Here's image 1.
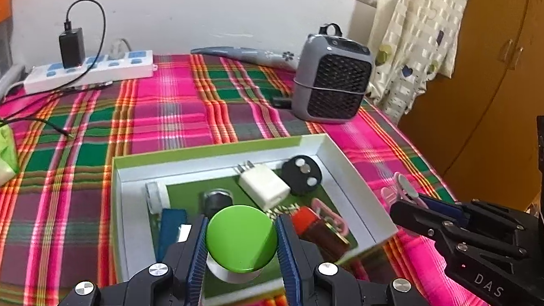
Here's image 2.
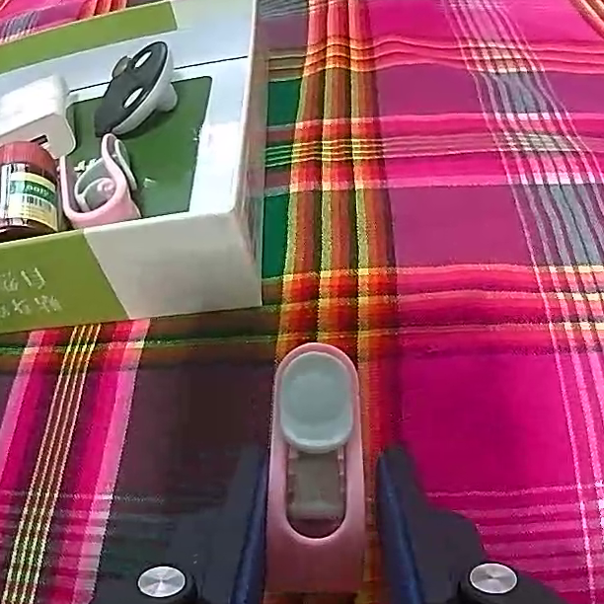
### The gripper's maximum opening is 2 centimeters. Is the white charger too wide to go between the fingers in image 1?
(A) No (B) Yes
B

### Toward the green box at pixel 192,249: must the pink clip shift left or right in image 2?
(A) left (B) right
A

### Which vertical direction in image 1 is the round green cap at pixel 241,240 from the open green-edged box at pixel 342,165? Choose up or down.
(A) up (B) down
B

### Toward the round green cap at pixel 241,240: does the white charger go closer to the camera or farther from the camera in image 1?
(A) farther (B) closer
B

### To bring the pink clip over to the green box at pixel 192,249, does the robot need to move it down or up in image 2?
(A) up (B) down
A

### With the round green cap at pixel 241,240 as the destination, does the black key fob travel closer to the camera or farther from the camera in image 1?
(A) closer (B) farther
A

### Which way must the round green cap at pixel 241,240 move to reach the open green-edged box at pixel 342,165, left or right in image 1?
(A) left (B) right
B

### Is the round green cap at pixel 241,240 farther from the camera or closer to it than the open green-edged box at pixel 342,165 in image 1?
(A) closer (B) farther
A

